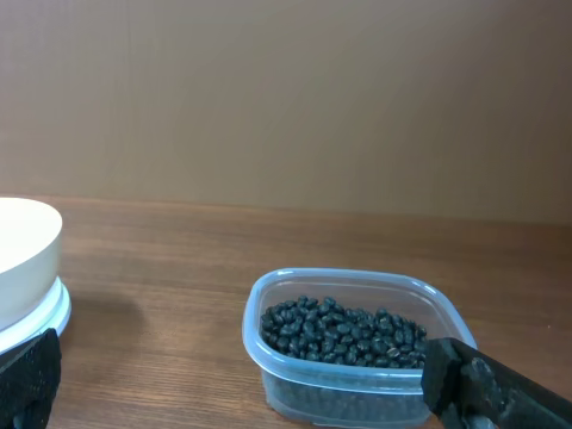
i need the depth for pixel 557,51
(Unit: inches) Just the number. 21.7
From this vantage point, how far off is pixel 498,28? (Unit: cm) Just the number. 53.8
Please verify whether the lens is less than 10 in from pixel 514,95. No
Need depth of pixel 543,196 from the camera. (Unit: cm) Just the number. 63.8
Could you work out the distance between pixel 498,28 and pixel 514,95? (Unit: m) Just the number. 0.097
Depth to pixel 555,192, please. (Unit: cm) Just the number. 63.5
